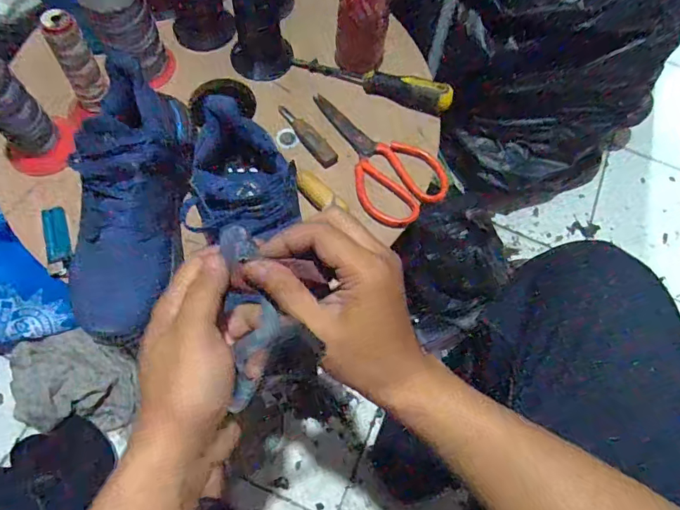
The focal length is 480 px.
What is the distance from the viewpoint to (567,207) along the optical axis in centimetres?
95.7

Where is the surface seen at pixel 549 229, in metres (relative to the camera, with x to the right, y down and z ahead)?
(0.413, -0.050, 0.939)

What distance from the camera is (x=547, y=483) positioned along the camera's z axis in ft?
0.980

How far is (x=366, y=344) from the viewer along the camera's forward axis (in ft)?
1.004

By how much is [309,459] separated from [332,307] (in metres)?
0.544

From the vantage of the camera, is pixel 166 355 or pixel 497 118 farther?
pixel 497 118

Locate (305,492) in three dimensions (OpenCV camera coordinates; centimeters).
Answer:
(-5.3, 37.2, 74.5)

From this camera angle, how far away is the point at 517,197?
3.036ft

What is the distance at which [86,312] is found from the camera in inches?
17.75

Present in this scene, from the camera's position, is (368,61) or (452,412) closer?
(452,412)

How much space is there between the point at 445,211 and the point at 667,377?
16.65 inches

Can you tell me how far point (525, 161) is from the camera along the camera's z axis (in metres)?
0.872

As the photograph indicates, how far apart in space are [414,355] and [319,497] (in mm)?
534

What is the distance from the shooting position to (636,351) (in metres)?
0.414

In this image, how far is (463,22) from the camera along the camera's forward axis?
719mm

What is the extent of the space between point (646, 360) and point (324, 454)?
51.6 centimetres

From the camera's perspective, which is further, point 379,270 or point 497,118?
point 497,118

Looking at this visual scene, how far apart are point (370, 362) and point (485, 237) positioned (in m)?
0.492

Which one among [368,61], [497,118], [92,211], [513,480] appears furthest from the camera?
[497,118]

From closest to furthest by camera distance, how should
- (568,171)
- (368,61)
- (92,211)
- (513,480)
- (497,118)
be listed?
(513,480) < (92,211) < (368,61) < (497,118) < (568,171)

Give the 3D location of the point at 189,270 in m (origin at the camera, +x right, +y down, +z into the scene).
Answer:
(-0.099, 0.010, 0.314)

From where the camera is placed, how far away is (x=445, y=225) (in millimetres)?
772

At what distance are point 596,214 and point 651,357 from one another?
63.4 centimetres
